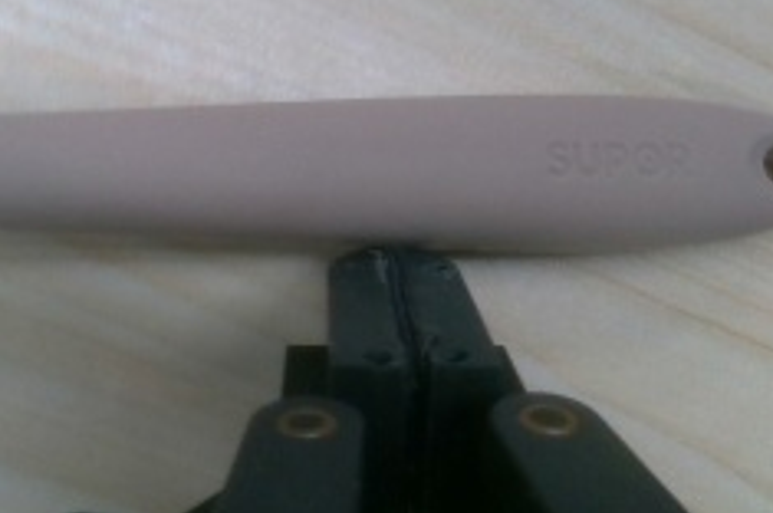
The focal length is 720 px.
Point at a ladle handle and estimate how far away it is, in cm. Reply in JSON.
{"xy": [366, 169], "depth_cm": 9.1}
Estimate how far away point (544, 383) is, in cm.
12.4
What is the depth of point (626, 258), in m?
0.126
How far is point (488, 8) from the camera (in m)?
0.120
